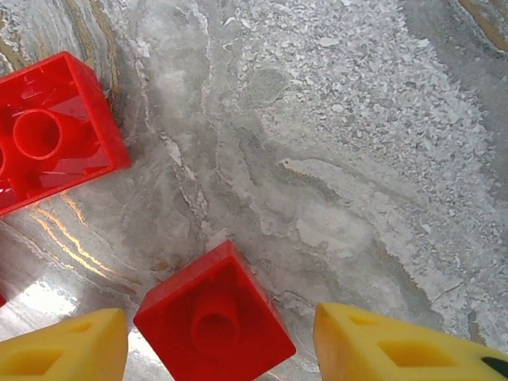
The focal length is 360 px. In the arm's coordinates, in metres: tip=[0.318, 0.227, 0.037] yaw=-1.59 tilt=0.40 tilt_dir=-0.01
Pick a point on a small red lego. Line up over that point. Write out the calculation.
Small red lego: pixel (215, 325)
Spot straight below the gripper: (219, 322)
Offset right in the picture ~ -0.002 m
Offset up in the picture ~ 0.000 m
Picture right, in the arm's axes = (cos(yaw), sin(yaw)) = (cos(-1.59), sin(-1.59)) = (-0.019, -1.000)
Picture up, in the arm's axes = (-sin(yaw), cos(yaw)) = (1.000, -0.019)
Move = offset right * picture right + offset up * picture up = -0.002 * (-0.019, -1.000) + 0.000 * (1.000, -0.019) = (0.000, 0.002) m
Goal = tip + move = (0.318, 0.227) + (0.000, 0.002) = (0.318, 0.229) m
Distance to move = sqrt(0.000**2 + 0.002**2) = 0.002 m
Already lined up (within 0.02 m)? 0.002 < 0.02, so yes
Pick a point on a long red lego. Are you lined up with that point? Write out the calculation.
Long red lego: pixel (14, 154)
Spot straight below the gripper: (219, 322)
Offset right in the picture ~ -0.053 m
Offset up in the picture ~ 0.045 m
Picture right, in the arm's axes = (cos(yaw), sin(yaw)) = (cos(-1.59), sin(-1.59)) = (-0.019, -1.000)
Picture up, in the arm's axes = (-sin(yaw), cos(yaw)) = (1.000, -0.019)
Move = offset right * picture right + offset up * picture up = -0.053 * (-0.019, -1.000) + 0.045 * (1.000, -0.019) = (0.046, 0.052) m
Goal = tip + move = (0.318, 0.227) + (0.046, 0.052) = (0.364, 0.279) m
Distance to move = sqrt(0.046**2 + 0.052**2) = 0.069 m
Lined up (within 0.02 m)? 0.069 >= 0.02, so no
